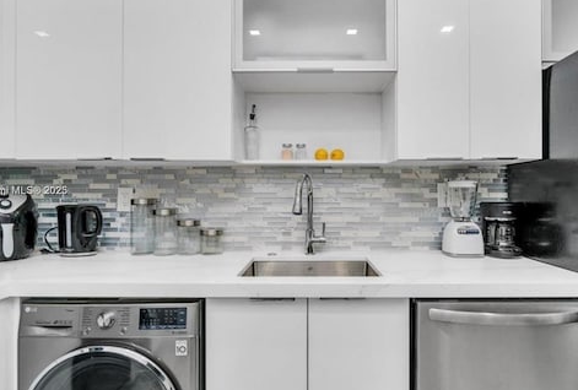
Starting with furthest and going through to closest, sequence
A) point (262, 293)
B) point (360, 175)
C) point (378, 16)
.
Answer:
point (360, 175), point (378, 16), point (262, 293)

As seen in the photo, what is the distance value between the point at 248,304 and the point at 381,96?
1292 millimetres

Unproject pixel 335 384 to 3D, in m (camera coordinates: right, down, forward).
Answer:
(0.16, 0.66, 1.33)

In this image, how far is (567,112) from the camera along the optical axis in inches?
59.1

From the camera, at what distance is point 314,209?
2015 millimetres

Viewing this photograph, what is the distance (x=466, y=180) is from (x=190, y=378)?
1.50 m

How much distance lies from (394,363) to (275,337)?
1.40 feet

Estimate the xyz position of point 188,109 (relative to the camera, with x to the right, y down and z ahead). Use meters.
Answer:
(-0.44, -0.38, 1.69)

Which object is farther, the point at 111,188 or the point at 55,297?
the point at 111,188

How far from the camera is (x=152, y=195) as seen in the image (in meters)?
2.04

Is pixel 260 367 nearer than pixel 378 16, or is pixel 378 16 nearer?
pixel 260 367

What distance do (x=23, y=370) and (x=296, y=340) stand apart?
3.12 ft

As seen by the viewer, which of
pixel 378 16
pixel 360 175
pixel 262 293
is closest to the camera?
pixel 262 293

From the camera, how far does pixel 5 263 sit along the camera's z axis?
1703mm

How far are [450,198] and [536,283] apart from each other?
73 centimetres

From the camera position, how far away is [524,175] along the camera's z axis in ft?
6.00

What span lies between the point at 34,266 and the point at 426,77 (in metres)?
1.84

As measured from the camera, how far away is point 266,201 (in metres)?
2.03

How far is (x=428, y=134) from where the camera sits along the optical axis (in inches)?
65.3

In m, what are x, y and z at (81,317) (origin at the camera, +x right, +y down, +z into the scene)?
(-0.72, 0.42, 1.35)

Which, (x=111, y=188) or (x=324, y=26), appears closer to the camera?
(x=324, y=26)

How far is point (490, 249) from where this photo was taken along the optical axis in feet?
6.02

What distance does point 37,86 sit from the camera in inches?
67.3
